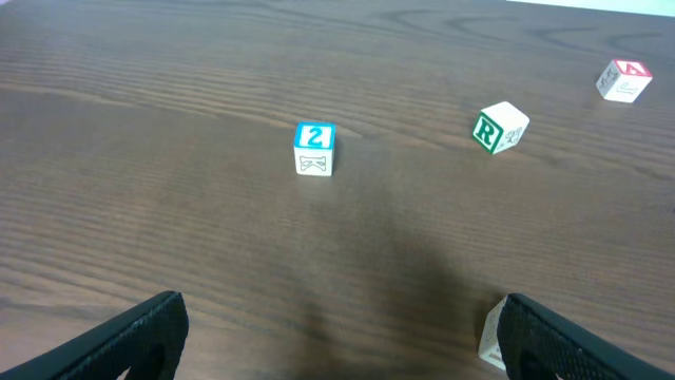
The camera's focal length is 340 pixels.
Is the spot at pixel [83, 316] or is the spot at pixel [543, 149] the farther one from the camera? The spot at pixel [543, 149].
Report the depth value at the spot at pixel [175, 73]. 36 centimeters.
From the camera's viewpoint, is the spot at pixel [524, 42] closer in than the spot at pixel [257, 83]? No.
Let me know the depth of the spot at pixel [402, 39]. 42 centimeters.
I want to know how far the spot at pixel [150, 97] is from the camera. 34 centimeters.
